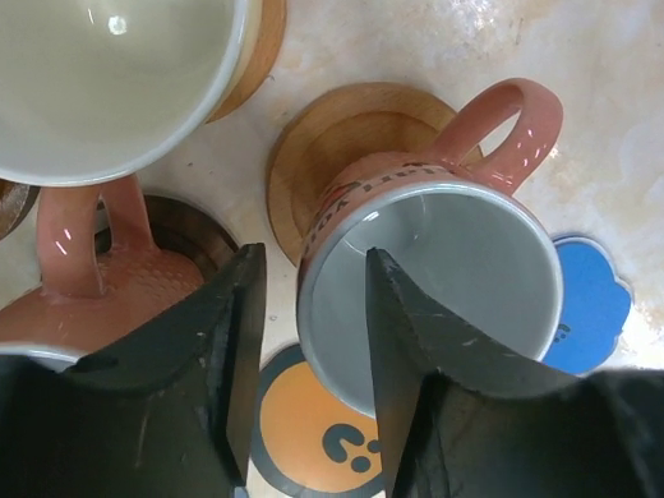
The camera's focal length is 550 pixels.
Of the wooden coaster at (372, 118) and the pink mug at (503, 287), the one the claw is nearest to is the pink mug.
